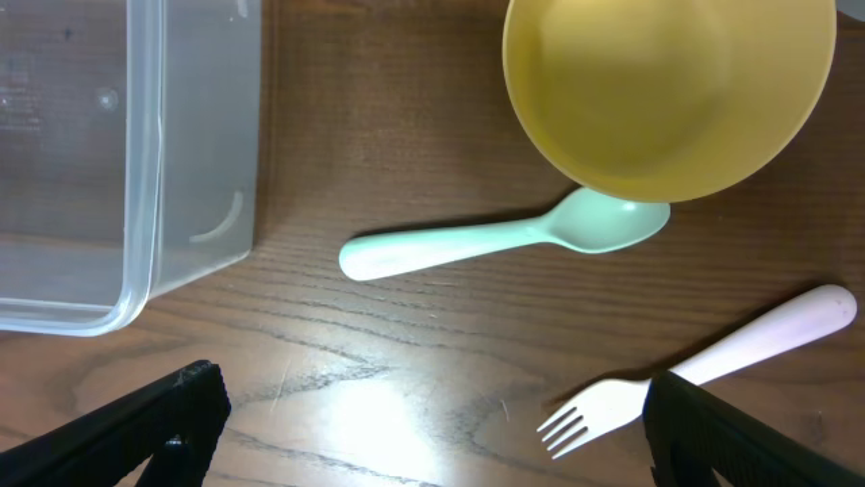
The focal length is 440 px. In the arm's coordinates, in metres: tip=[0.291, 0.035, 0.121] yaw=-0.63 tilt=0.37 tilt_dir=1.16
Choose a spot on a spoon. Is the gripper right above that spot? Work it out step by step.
Spoon: pixel (596, 223)
Where the gripper would land: (451, 291)
Offset right in the image ≈ 0.069 m
Offset up in the image ≈ 0.036 m
Image right, in the arm's axes = (cos(yaw), sin(yaw)) = (cos(-0.63), sin(-0.63)) = (0.808, -0.589)
Image up, in the arm's axes = (-sin(yaw), cos(yaw)) = (0.589, 0.808)
Move = offset right × image right + offset up × image up = 0.069 × (0.808, -0.589) + 0.036 × (0.589, 0.808) = (0.077, -0.012) m
Goal = tip + move = (0.291, 0.035) + (0.077, -0.012) = (0.368, 0.023) m
Distance to move = √(0.077² + (-0.012)²) = 0.078 m
Lined up (within 0.02 m)? 0.078 ≥ 0.02, so no
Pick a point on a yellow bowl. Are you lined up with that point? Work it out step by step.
Yellow bowl: pixel (665, 88)
Where the gripper would land: (451, 291)
Offset right in the image ≈ 0.101 m
Offset up in the image ≈ 0.099 m
Image right, in the arm's axes = (cos(yaw), sin(yaw)) = (cos(-0.63), sin(-0.63)) = (0.808, -0.589)
Image up, in the arm's axes = (-sin(yaw), cos(yaw)) = (0.589, 0.808)
Move = offset right × image right + offset up × image up = 0.101 × (0.808, -0.589) + 0.099 × (0.589, 0.808) = (0.140, 0.021) m
Goal = tip + move = (0.291, 0.035) + (0.140, 0.021) = (0.431, 0.056) m
Distance to move = √(0.140² + 0.021²) = 0.142 m
Lined up (within 0.02 m)? 0.142 ≥ 0.02, so no
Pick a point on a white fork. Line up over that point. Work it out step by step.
White fork: pixel (815, 313)
Where the gripper would land: (451, 291)
Offset right in the image ≈ 0.172 m
Offset up in the image ≈ -0.006 m
Image right, in the arm's axes = (cos(yaw), sin(yaw)) = (cos(-0.63), sin(-0.63)) = (0.808, -0.589)
Image up, in the arm's axes = (-sin(yaw), cos(yaw)) = (0.589, 0.808)
Move = offset right × image right + offset up × image up = 0.172 × (0.808, -0.589) + (-0.006) × (0.589, 0.808) = (0.135, -0.106) m
Goal = tip + move = (0.291, 0.035) + (0.135, -0.106) = (0.426, -0.071) m
Distance to move = √(0.135² + (-0.106)²) = 0.172 m
Lined up to begin with (within 0.02 m)? 0.172 ≥ 0.02, so no
